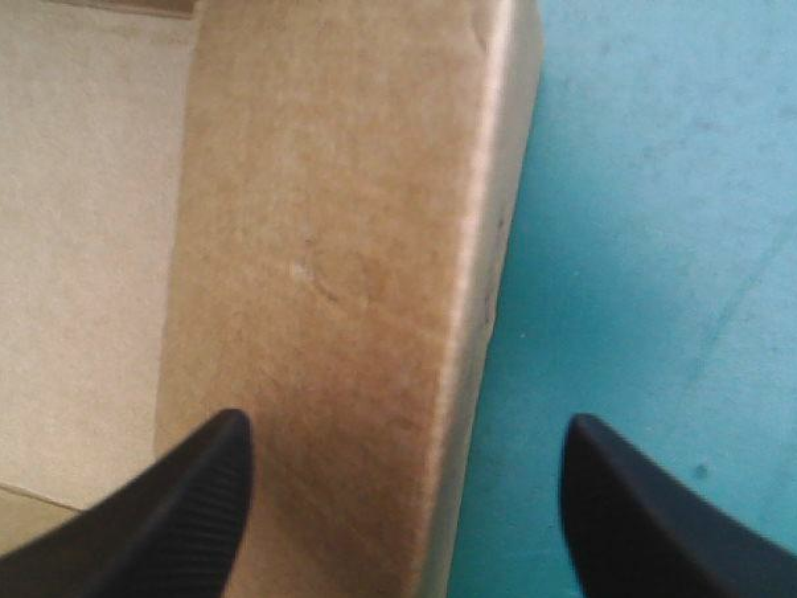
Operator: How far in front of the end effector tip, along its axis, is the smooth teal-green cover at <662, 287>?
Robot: ~7cm
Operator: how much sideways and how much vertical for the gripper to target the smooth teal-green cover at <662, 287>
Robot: 7cm right, 1cm up
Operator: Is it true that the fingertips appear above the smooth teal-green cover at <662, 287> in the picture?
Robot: no
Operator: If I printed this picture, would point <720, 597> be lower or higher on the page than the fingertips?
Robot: lower
